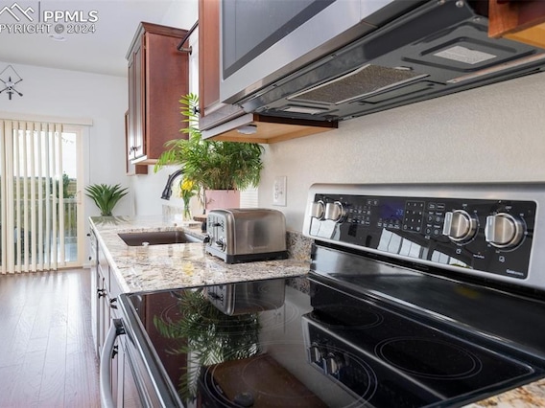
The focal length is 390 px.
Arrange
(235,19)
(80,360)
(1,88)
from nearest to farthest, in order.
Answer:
(235,19), (80,360), (1,88)

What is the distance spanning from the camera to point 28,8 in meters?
3.33

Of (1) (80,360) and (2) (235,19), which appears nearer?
(2) (235,19)

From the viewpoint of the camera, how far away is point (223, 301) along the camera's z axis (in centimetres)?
96

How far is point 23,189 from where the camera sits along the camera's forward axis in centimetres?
509

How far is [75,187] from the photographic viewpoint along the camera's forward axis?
17.6ft

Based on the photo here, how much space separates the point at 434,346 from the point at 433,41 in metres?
0.50

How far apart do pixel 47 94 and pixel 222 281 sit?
5.03 m

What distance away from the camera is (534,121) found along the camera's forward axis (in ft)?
2.24

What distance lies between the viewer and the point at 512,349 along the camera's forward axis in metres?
0.63

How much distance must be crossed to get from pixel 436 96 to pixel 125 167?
5.24 metres

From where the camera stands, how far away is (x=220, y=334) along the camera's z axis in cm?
75

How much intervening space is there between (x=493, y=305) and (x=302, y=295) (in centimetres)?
47

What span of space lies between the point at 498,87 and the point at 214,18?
88cm

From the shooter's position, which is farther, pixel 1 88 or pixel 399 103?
pixel 1 88

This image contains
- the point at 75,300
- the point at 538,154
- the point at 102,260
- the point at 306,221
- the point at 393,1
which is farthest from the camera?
the point at 75,300

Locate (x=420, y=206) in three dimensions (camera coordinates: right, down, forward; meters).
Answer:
(0.31, 0.01, 0.82)

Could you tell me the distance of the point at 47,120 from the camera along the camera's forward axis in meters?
5.02

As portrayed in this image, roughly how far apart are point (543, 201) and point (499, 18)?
32cm

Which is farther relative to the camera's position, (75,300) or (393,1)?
(75,300)

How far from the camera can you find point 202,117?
56.4 inches

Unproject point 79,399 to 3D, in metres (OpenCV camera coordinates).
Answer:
(-1.02, 1.04, 2.11)

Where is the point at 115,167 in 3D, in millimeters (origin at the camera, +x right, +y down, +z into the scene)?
(-2162, -510, 5483)
